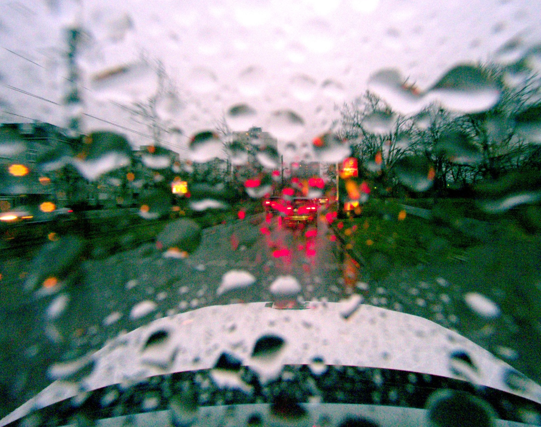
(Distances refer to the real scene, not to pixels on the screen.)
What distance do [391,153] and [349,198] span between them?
18.1ft

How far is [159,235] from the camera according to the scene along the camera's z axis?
36.2ft

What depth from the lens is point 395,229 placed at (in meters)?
10.4

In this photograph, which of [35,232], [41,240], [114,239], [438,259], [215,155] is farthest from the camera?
[215,155]

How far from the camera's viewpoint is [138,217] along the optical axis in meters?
23.7

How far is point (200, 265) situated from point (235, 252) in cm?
146

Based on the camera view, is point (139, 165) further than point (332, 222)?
Yes

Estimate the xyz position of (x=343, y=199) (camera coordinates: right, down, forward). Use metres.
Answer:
(4.85, -0.93, 17.94)

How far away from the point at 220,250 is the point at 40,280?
159 inches

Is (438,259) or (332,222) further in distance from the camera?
(332,222)

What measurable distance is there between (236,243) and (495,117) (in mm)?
7747

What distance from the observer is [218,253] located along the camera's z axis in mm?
7978

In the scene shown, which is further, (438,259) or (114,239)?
(114,239)

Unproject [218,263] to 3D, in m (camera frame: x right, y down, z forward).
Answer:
(-1.27, 1.23, 7.00)

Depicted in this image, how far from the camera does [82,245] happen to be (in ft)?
27.0

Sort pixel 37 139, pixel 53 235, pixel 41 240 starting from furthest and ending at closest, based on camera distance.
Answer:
pixel 37 139 → pixel 53 235 → pixel 41 240

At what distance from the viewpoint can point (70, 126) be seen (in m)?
7.94

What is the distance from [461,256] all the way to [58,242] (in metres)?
12.7

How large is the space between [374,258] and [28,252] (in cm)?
975

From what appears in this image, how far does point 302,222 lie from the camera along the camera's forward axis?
13194 mm

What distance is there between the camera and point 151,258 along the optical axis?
24.8 feet

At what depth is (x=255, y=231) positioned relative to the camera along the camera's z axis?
13303 mm

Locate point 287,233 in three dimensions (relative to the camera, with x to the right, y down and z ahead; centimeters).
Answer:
(84, 94, 1320)
